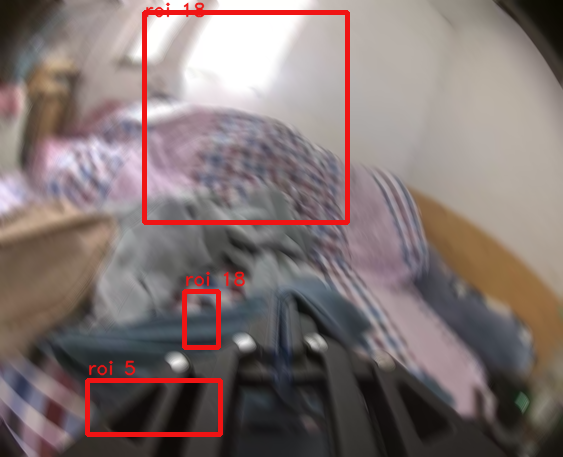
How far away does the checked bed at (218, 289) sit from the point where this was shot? 353mm.
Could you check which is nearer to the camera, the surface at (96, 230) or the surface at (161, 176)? The surface at (96, 230).
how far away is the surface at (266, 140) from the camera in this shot 700mm.
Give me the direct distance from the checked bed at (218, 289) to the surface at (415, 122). 1679mm.
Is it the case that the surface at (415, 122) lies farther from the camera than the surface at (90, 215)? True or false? True.
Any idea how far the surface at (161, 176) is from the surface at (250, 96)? 764mm.
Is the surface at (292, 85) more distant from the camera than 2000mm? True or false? False.
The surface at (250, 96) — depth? 955mm.
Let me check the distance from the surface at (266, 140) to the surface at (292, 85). 582mm.
